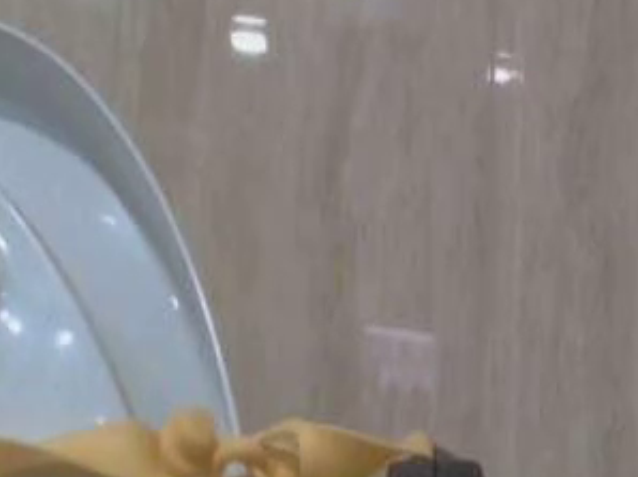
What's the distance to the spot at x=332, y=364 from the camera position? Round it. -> 58 cm
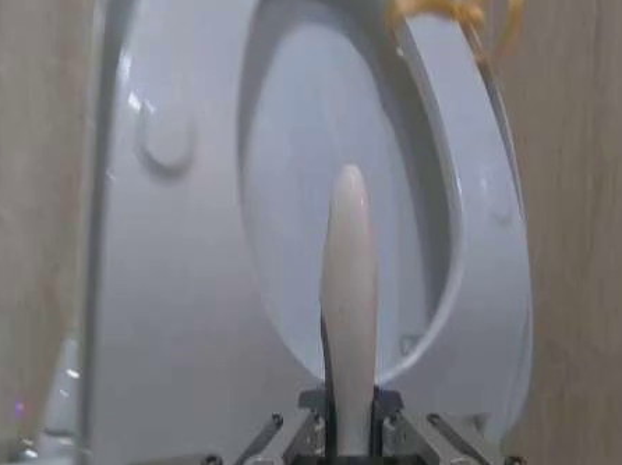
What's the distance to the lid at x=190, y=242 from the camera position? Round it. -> 29 cm
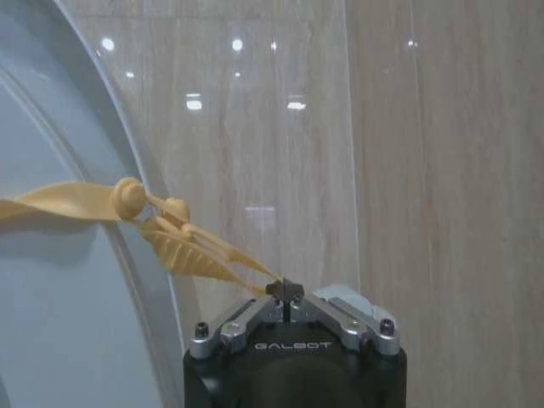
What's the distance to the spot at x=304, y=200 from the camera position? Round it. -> 67 cm
